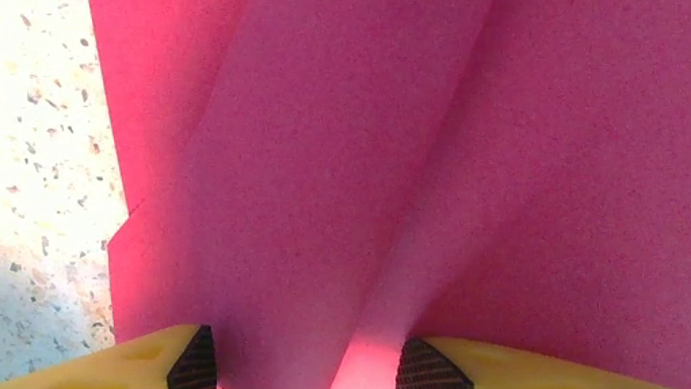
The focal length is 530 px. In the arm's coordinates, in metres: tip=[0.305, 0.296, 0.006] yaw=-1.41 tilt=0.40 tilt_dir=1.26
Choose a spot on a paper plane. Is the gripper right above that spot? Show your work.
Paper plane: pixel (417, 95)
Going straight down, the gripper lands at: (318, 351)
Error right in the picture ≈ 0.016 m
Error up in the picture ≈ 0.046 m
Picture right, in the arm's axes = (cos(yaw), sin(yaw)) = (cos(-1.41), sin(-1.41)) = (0.160, -0.987)
Picture up, in the arm's axes = (-sin(yaw), cos(yaw)) = (0.987, 0.160)
Move = error right * picture right + error up * picture up = 0.016 * (0.160, -0.987) + 0.046 * (0.987, 0.160) = (0.048, -0.008) m
Target = tip + move = (0.305, 0.296) + (0.048, -0.008) = (0.353, 0.288) m
Distance to move = sqrt(0.048^2 + (-0.008)^2) = 0.049 m
Lined up (within 0.02 m)? 0.049 >= 0.02, so no
